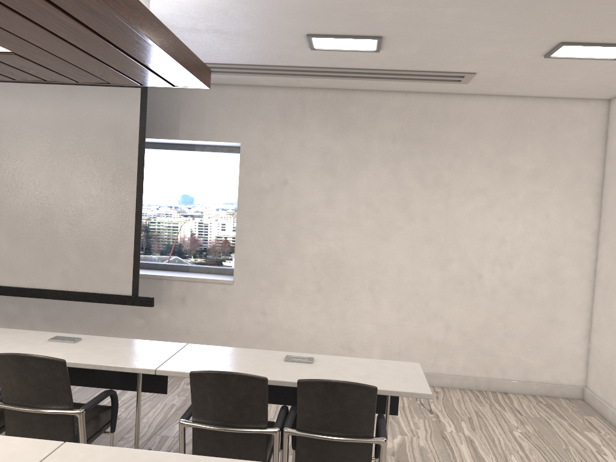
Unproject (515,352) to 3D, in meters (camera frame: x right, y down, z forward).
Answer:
(2.07, 1.20, 5.31)

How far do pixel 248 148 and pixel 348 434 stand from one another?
3531mm

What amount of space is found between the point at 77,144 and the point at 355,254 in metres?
2.87

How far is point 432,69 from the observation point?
4428 mm

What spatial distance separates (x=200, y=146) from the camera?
589 centimetres

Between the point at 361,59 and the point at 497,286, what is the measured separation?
8.58 ft

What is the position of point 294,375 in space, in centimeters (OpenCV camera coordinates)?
(-8, 81, 300)

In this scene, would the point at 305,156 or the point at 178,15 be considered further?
the point at 305,156

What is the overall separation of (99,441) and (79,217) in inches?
84.6

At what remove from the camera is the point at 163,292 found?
18.4ft

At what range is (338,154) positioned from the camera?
5388 millimetres

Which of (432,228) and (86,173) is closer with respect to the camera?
(86,173)

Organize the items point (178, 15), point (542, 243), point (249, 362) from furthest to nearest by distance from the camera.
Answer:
point (542, 243) > point (178, 15) > point (249, 362)

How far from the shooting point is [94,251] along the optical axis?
5.00 m

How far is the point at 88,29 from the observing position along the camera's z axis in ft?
7.84

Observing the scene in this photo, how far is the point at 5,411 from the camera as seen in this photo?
8.96 feet

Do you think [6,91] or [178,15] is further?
[6,91]

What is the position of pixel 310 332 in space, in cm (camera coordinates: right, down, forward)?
(2, 104, 549)

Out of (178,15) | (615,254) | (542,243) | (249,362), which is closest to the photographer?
(249,362)

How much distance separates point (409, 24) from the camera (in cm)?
341

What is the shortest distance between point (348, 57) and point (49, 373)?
307 centimetres

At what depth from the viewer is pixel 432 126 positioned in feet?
17.4

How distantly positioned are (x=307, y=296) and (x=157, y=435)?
2.10 meters
